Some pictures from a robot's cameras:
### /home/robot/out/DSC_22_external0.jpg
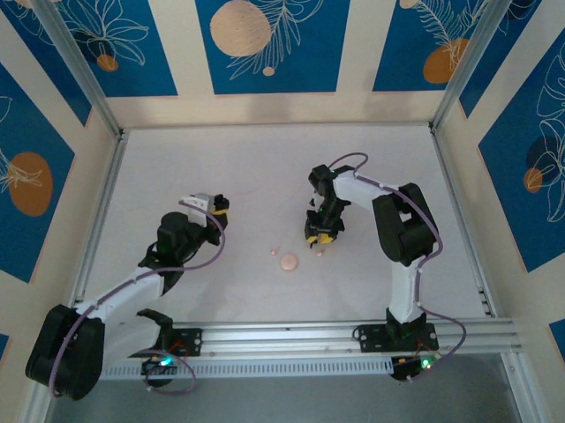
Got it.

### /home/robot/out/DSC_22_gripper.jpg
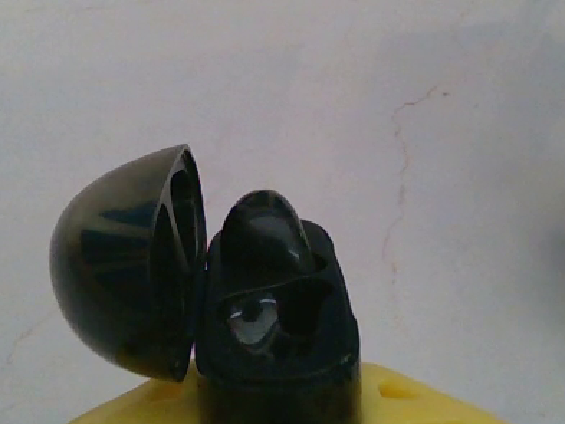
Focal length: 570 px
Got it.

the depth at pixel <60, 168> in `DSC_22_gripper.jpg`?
about 30.5 centimetres
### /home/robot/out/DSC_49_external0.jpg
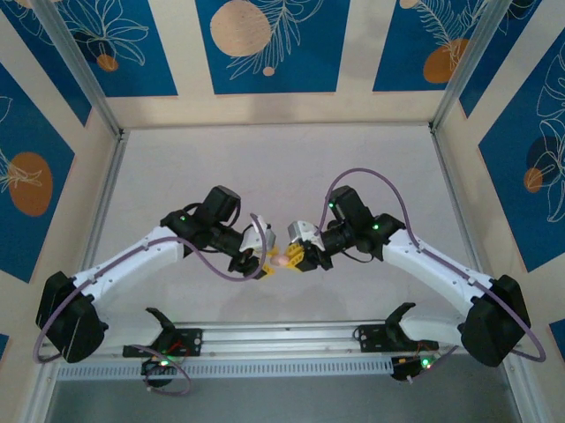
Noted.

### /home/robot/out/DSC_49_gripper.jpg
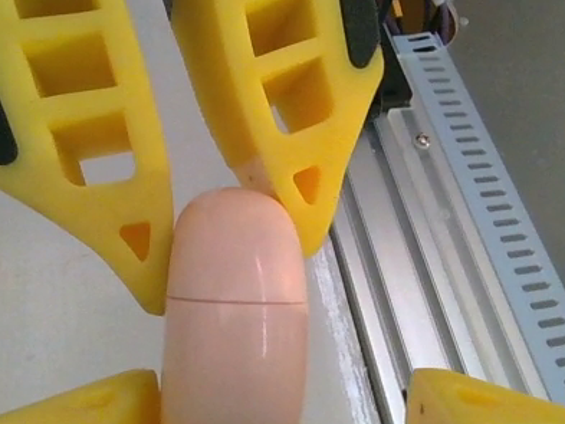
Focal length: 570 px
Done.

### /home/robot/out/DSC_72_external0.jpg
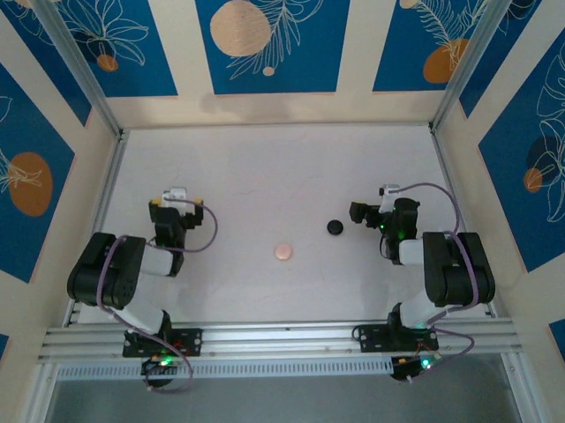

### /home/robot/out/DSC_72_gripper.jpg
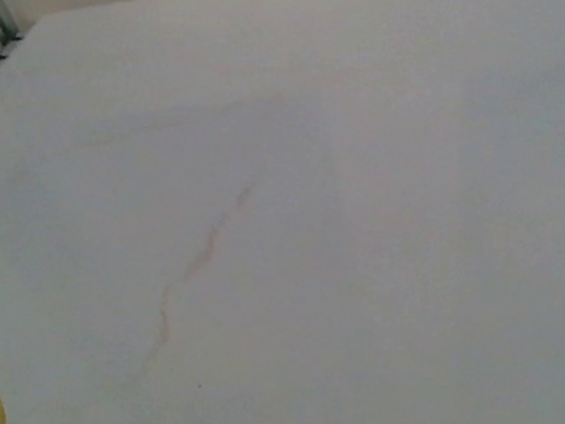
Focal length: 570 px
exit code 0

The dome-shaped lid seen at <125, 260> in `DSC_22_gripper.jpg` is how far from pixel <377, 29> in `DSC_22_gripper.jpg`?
about 46.5 centimetres
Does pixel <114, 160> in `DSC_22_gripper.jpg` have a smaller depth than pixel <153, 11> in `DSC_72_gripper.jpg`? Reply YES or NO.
YES
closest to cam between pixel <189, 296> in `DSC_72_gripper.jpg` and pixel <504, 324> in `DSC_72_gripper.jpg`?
pixel <504, 324> in `DSC_72_gripper.jpg`
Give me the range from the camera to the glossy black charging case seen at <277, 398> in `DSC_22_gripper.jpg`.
about 6.4 centimetres
